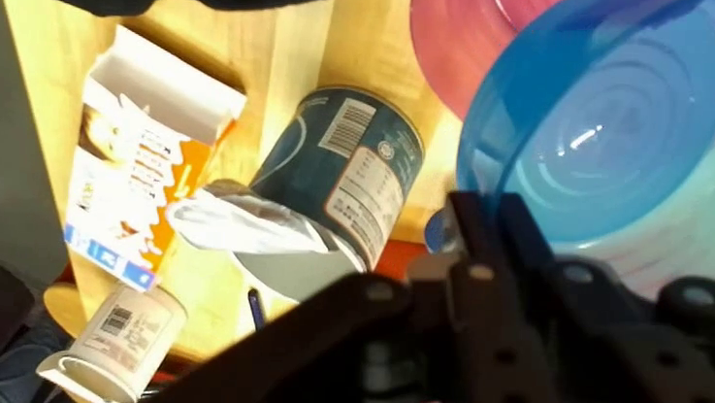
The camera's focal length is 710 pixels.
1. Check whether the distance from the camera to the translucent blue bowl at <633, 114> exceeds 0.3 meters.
nope
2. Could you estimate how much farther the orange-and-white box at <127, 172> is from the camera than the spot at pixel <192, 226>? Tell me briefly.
Roughly 0.145 meters farther from the camera.
